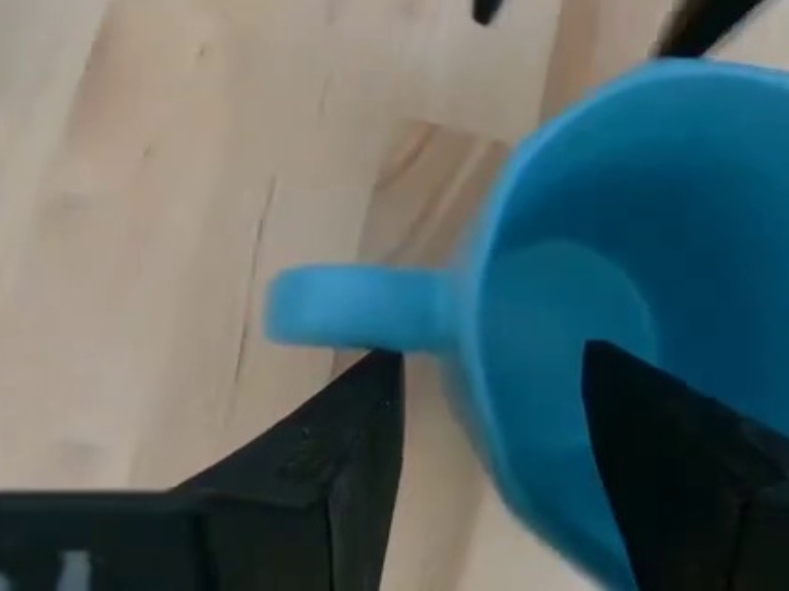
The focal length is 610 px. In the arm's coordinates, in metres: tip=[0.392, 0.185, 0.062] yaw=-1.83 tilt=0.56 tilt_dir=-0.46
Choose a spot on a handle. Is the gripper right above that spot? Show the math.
Handle: pixel (347, 309)
Going straight down, the gripper lands at: (451, 368)
Offset right in the image ≈ -0.028 m
Offset up in the image ≈ 0.008 m
Image right, in the arm's axes = (cos(yaw), sin(yaw)) = (cos(-1.83), sin(-1.83)) = (-0.256, -0.967)
Image up, in the arm's axes = (-sin(yaw), cos(yaw)) = (0.967, -0.256)
Move = offset right * image right + offset up * image up = -0.028 * (-0.256, -0.967) + 0.008 * (0.967, -0.256) = (0.015, 0.025) m
Target = tip + move = (0.392, 0.185) + (0.015, 0.025) = (0.407, 0.210) m
Length of the move = sqrt(0.015^2 + 0.025^2) = 0.029 m
Lined up (within 0.02 m)? 0.029 >= 0.02, so no
